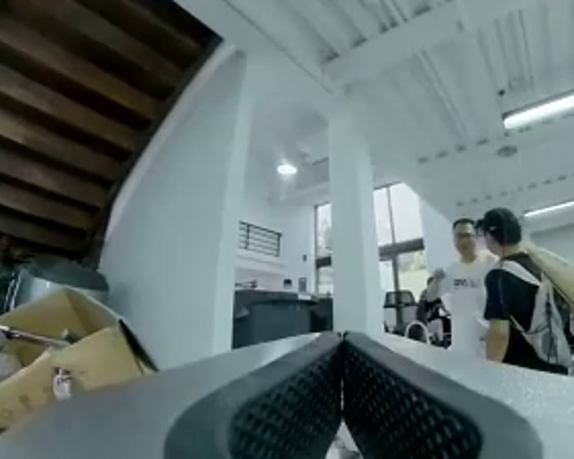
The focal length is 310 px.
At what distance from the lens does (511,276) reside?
111.4cm

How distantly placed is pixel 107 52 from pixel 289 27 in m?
1.153

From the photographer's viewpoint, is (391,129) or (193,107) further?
(391,129)

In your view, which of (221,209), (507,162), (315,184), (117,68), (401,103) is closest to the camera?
(221,209)

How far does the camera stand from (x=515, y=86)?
6.667 ft

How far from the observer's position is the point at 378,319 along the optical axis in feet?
6.184

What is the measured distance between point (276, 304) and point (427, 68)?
1990 mm

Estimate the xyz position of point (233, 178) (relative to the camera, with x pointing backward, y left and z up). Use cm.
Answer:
(-153.4, 26.7, 24.9)

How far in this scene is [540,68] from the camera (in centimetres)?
178.4

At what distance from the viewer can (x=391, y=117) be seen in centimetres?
267.3

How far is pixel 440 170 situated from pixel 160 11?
327.6 centimetres

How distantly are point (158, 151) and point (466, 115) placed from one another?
277.9cm

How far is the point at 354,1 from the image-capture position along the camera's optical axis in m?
1.547

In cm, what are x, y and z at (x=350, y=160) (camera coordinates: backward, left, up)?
(-213.3, -44.7, 49.4)

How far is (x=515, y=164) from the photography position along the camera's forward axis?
3359 millimetres

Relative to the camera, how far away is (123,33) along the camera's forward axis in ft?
5.278

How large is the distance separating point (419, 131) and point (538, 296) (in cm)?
228.8

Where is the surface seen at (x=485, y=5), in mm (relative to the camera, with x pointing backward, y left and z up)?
(-1290, -1153, 1330)

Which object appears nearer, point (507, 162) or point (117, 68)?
point (117, 68)

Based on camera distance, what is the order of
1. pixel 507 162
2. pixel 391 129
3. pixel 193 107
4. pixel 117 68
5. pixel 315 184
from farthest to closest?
pixel 315 184 > pixel 507 162 > pixel 391 129 > pixel 193 107 > pixel 117 68

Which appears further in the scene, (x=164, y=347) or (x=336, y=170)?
(x=336, y=170)

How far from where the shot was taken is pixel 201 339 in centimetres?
135.1

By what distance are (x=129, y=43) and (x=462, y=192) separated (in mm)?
4640
